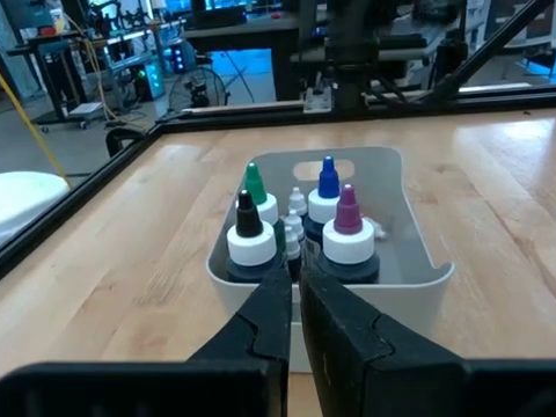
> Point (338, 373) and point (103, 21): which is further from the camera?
Point (103, 21).
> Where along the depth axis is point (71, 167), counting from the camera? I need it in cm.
269.1 cm.
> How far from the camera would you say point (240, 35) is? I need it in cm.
105.7 cm.
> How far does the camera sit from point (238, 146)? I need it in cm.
62.5 cm.
